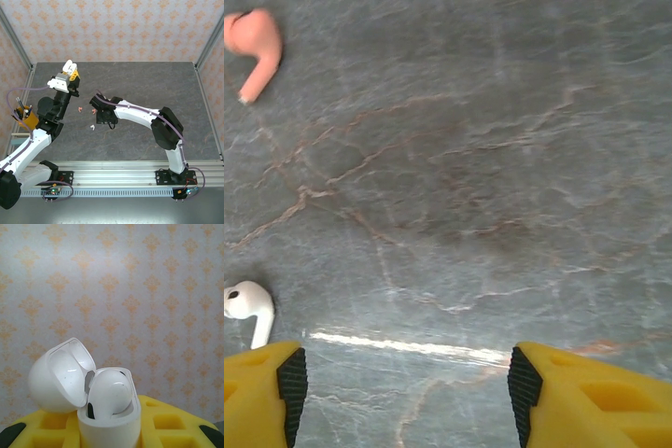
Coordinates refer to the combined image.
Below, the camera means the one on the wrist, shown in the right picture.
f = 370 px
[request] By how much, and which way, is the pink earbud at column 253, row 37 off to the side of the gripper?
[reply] 55mm left
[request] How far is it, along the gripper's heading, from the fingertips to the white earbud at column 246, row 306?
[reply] 47mm
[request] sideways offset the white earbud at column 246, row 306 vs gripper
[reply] 64mm left
